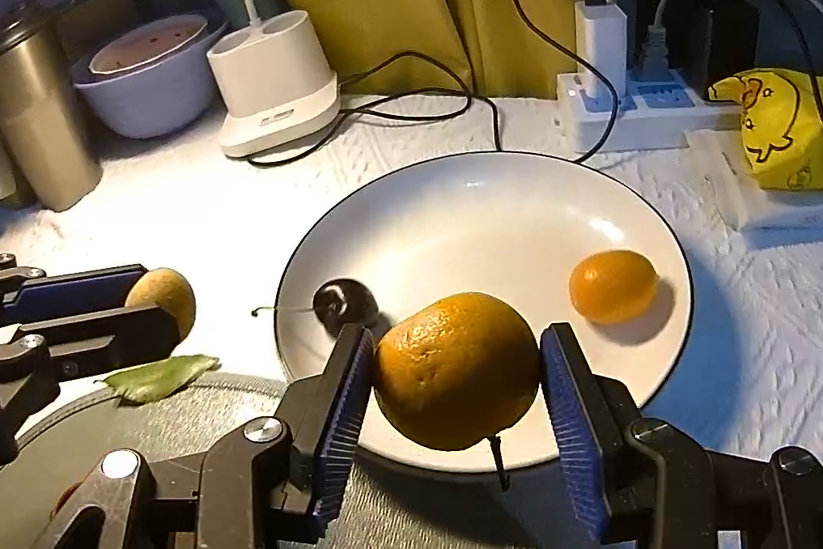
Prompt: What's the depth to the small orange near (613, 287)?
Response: ~19 cm

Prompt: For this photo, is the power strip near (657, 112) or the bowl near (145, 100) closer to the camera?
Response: The power strip

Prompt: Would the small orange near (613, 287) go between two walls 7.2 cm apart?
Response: Yes

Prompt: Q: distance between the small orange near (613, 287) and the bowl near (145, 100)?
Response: ~37 cm

